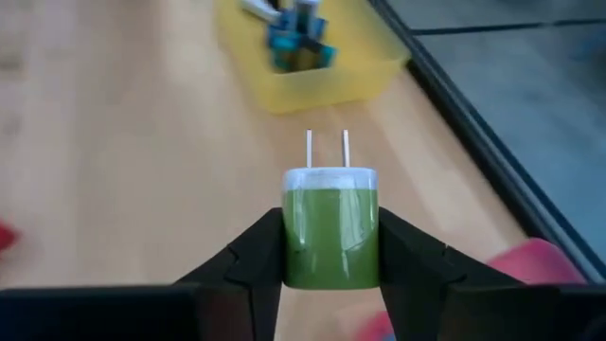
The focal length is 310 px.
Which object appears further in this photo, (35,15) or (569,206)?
(569,206)

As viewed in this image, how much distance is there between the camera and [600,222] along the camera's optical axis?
5.008 ft

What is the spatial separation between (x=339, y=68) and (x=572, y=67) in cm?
290.4

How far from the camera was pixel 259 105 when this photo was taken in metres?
0.367

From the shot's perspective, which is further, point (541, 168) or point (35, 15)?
point (541, 168)

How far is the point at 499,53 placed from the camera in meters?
2.230

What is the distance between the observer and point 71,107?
0.317 meters

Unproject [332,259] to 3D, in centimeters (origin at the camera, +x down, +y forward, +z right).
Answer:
(2.5, 8.6, 0.9)

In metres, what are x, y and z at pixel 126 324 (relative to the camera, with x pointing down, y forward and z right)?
(0.018, 0.036, -0.021)

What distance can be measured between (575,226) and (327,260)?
194.0 cm

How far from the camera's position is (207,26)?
429mm

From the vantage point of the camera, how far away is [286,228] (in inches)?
3.65

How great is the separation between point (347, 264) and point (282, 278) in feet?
0.067

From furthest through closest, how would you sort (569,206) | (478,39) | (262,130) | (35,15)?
1. (478,39)
2. (569,206)
3. (35,15)
4. (262,130)

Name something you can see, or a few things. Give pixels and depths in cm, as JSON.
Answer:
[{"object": "small green plug block", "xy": [330, 232], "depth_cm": 8.7}]

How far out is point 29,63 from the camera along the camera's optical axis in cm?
33.7

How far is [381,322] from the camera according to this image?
26.3 cm

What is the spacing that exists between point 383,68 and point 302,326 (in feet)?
0.944
